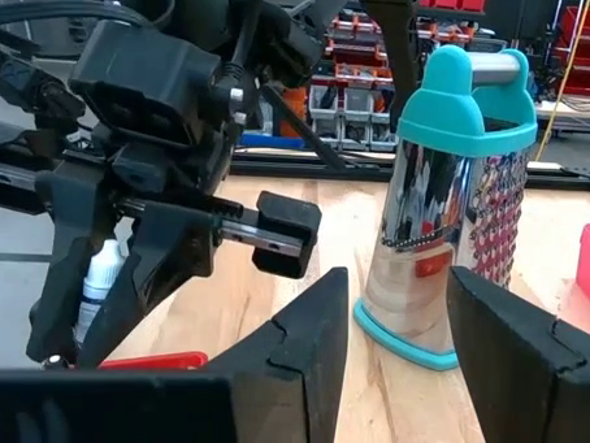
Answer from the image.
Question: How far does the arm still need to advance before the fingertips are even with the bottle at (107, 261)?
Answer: 0.078 meters in the pointing direction.

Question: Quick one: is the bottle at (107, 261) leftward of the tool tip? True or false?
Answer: True.

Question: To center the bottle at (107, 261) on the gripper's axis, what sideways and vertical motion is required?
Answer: Move the gripper 0.126 meters to the left and 0.035 meters down.

